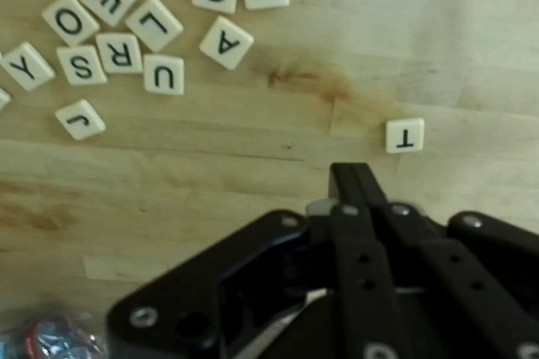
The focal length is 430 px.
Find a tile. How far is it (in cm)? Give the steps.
Position in the image: (227, 43)
Edge pixels: (208, 31), (244, 55)
Size in pixels = √((244 − 208)² + (55 − 31)²) = 43 px
Actual size ≈ 1.9 cm
Distance from the camera = focal length × actual size ÷ size in pixels = 430 × 1.9 ÷ 43 = 19.0 cm
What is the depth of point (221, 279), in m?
0.10
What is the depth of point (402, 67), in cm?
20.5
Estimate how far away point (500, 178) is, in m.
0.24
